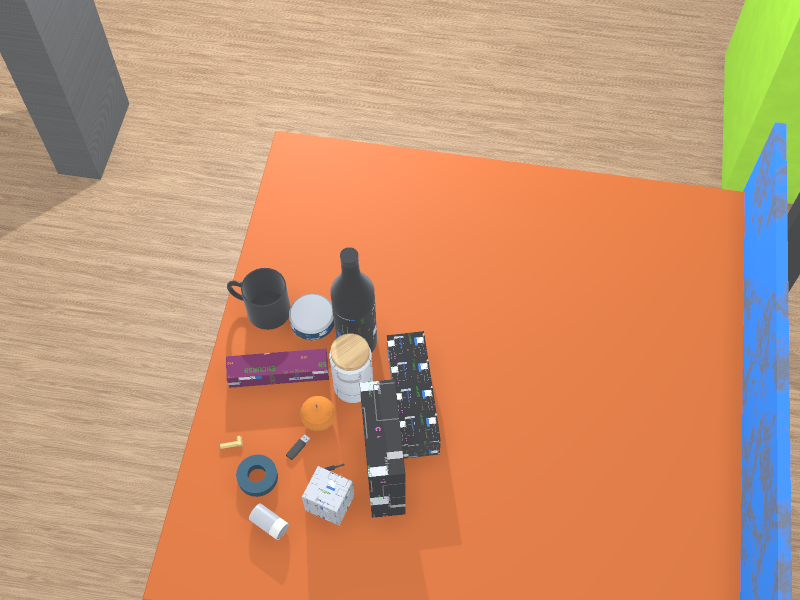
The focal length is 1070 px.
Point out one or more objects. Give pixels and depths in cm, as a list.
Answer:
- bottle (354, 300): 180.1 cm
- box (328, 495): 177.0 cm

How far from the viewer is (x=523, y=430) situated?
1903 mm

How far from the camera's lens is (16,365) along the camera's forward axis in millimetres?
3012

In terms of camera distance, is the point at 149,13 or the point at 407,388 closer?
the point at 407,388

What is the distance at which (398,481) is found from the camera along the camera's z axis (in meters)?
1.682

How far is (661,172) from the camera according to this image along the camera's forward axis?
3328 mm

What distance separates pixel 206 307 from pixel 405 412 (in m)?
1.386

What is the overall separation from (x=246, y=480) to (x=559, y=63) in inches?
85.89

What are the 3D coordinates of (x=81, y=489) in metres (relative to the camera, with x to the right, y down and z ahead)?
(-0.844, 0.502, 2.830)

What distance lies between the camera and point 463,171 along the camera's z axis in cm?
218.4

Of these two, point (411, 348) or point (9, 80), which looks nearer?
point (411, 348)

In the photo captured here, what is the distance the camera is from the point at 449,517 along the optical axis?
1.825 m

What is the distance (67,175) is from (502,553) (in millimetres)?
2124

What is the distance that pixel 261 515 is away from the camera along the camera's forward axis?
1.795 metres

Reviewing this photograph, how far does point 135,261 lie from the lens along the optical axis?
3179 millimetres

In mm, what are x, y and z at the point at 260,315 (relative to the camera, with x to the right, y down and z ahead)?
(-256, 28, 1959)

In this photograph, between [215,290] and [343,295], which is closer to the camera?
[343,295]

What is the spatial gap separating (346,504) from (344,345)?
0.269 m
